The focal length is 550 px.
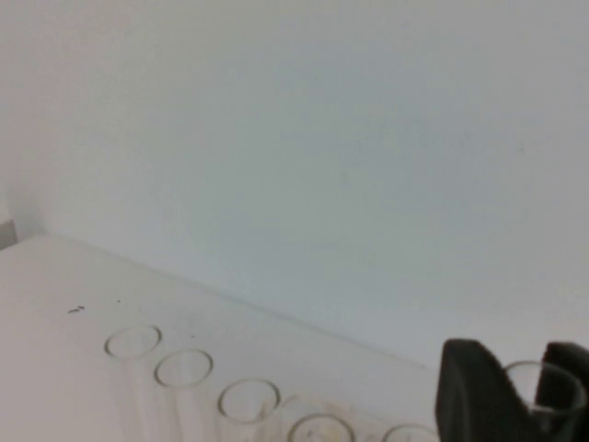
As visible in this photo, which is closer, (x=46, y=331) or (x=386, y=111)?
(x=386, y=111)

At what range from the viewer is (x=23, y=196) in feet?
1.976

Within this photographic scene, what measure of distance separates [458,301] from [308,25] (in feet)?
0.689

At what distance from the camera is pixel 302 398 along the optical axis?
1.285ft

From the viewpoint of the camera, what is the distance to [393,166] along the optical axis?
368 mm

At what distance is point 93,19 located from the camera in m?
0.452

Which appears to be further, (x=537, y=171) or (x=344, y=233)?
(x=344, y=233)

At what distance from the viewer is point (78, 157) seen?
53.1 centimetres

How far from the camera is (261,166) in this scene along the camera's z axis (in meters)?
0.424

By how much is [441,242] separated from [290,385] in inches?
5.86

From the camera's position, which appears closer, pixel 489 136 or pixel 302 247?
pixel 489 136

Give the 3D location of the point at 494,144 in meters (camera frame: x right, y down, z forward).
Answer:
(0.122, -0.049, 0.328)

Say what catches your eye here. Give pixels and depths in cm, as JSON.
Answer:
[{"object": "test tube", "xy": [545, 401], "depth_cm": 11.1}]

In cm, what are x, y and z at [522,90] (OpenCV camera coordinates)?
(13.0, -7.5, 30.9)

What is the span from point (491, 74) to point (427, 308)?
6.60 inches

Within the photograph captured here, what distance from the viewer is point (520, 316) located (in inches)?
14.22

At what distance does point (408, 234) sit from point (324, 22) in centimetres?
15.0

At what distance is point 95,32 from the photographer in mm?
457
